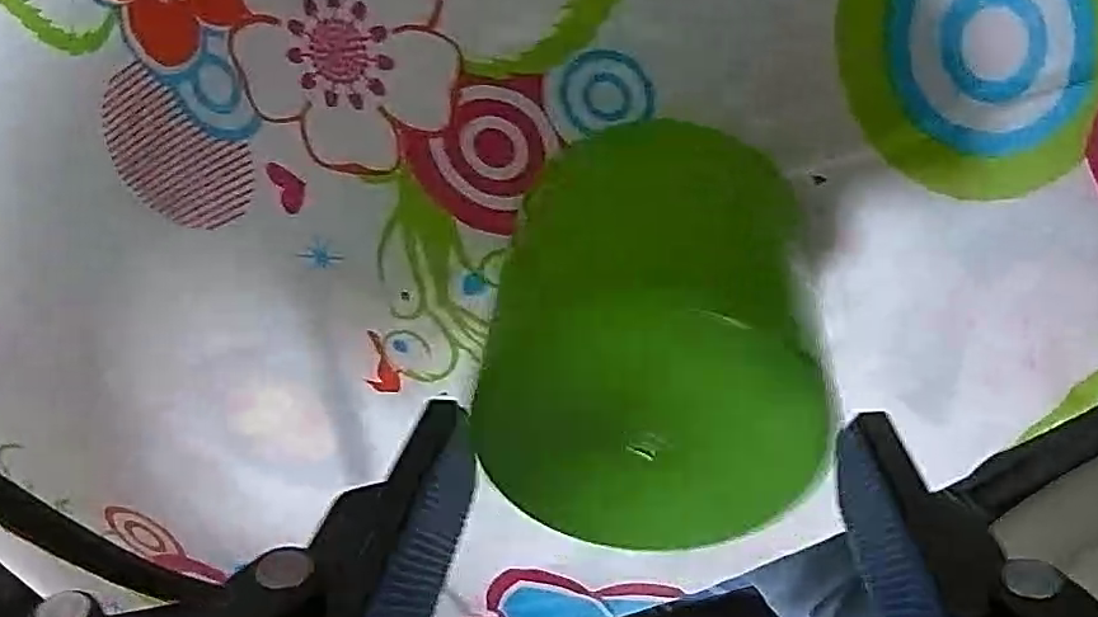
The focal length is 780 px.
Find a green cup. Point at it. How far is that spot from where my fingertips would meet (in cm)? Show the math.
Where the fingertips would meet: pixel (648, 423), depth ≈ 13.1 cm
Green cup: pixel (652, 401), depth ≈ 9.4 cm
Forward = object depth - fingertip depth = 9.4 - 13.1 = -3.7 cm
Right of the fingertips ≈ 0.1 cm
Down from the fingertips ≈ -1.2 cm
Distance = √(forward² + right² + down²) = √((-3.7)² + 0.1² + (-1.2)²) = 3.9 cm
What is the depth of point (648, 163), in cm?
11.4
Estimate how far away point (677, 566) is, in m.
0.19
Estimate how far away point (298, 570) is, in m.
0.07
